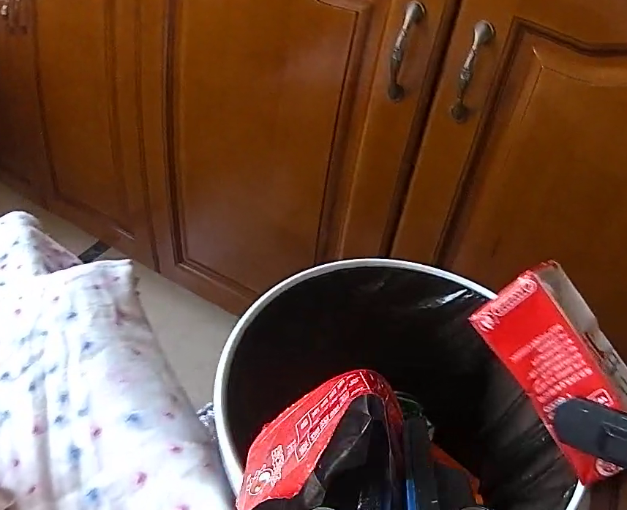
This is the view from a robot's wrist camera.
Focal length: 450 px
Query: Which is closest to the camera between the point at [120, 309] and the point at [416, 475]? Format: JSON
Result: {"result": "point at [416, 475]"}
Query: The point at [11, 407] closer than 16 inches to the lens? Format: JSON
Result: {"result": true}
Query: Check whether the distance from the camera to the point at [552, 169] is below 30 inches. Format: JSON
Result: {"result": true}
Query: What distance separates the point at [522, 98] from the camera (inches)? Format: JSON
Result: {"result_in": 15.3}
Query: What is the Euclidean distance between the point at [522, 98] and the point at [11, 407] (inches)? Format: JSON
Result: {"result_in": 18.7}
Query: Give me the depth of the point at [617, 480]. Give it in inches. Format: JSON
Result: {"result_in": 22.3}
